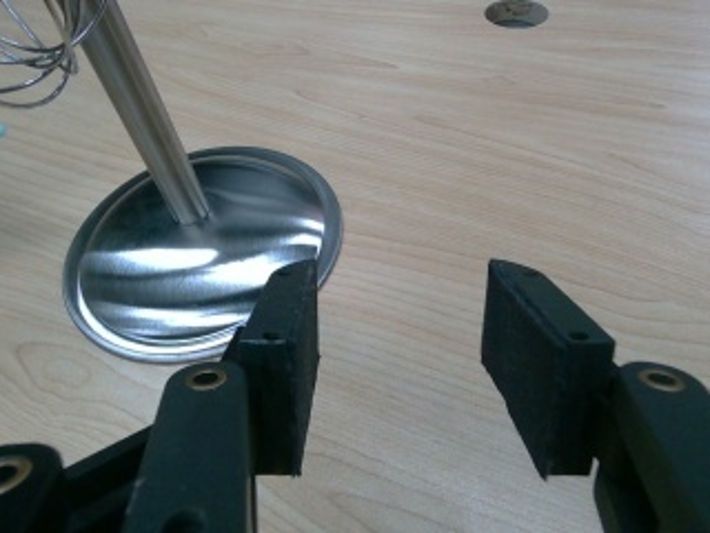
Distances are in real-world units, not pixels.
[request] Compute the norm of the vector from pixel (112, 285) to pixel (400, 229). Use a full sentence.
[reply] The real-world distance between pixel (112, 285) and pixel (400, 229) is approximately 14.7 cm.
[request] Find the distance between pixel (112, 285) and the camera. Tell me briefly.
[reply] Along the camera's viewing axis, pixel (112, 285) is 23.9 cm out.
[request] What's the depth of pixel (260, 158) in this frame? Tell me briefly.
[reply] Pixel (260, 158) sits 29.0 cm from the camera.
